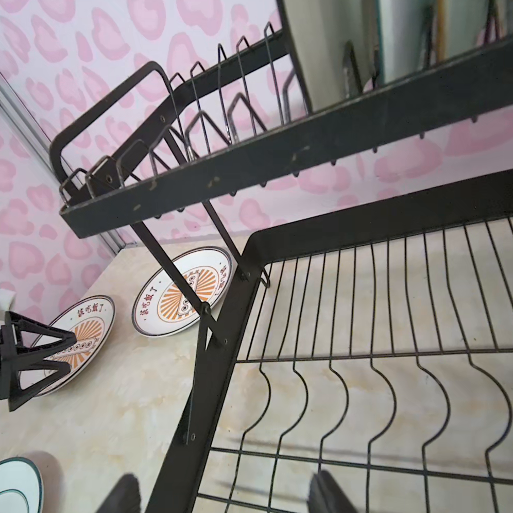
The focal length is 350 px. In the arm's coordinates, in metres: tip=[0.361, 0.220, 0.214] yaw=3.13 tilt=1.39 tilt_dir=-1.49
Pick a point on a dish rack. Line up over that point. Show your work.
Dish rack: pixel (438, 226)
Spot straight below the gripper: below the picture
Error right in the picture ~ 0.171 m
Error up in the picture ~ 0.277 m
Picture right, in the arm's axes = (cos(yaw), sin(yaw)) = (cos(3.13), sin(3.13)) = (-1.000, 0.012)
Picture up, in the arm's axes = (-sin(yaw), cos(yaw)) = (-0.012, -1.000)
Move = error right * picture right + error up * picture up = 0.171 * (-1.000, 0.012) + 0.277 * (-0.012, -1.000) = (-0.174, -0.275) m
Goal = tip + move = (0.361, 0.220) + (-0.174, -0.275) = (0.187, -0.055) m
Distance to move = sqrt((-0.174)**2 + (-0.275)**2) = 0.325 m
Lined up already (within 0.02 m)? 0.325 >= 0.02, so no
